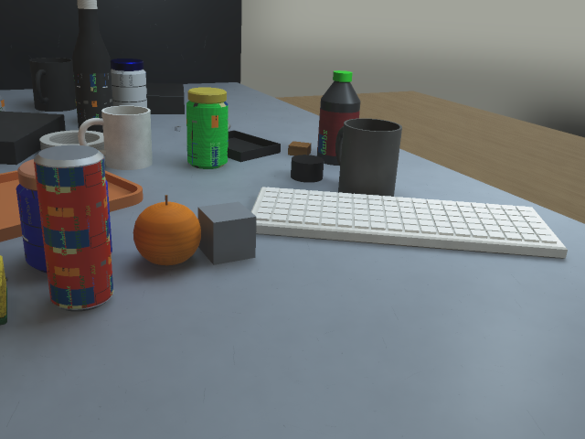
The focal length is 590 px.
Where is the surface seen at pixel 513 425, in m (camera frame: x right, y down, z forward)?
(0.149, 0.139, 0.395)

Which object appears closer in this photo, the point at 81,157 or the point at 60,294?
the point at 81,157

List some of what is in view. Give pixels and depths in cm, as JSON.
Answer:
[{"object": "keyboard", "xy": [405, 222], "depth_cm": 68.2}, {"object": "cap", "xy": [307, 168], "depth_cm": 84.8}, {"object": "tray", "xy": [249, 144], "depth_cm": 102.9}, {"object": "bottle", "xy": [335, 113], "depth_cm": 91.4}]

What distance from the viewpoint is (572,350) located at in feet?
1.584

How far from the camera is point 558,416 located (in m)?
0.406

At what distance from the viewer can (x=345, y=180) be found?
79.6 centimetres

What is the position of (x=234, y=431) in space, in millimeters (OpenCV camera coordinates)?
(-37, 136, 377)

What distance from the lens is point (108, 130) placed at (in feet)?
2.794

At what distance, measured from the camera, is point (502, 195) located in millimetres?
846

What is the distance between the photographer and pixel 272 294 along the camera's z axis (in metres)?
0.544

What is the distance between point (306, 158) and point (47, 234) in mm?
464

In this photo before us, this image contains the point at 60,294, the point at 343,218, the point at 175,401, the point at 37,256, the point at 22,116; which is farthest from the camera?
the point at 22,116

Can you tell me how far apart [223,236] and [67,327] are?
174 millimetres

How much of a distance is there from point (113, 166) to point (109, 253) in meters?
0.395

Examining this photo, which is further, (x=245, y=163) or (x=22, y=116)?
(x=22, y=116)

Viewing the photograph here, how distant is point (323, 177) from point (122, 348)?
49.0 centimetres

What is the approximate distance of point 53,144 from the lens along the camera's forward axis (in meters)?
0.891

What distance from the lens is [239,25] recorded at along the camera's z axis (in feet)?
5.268
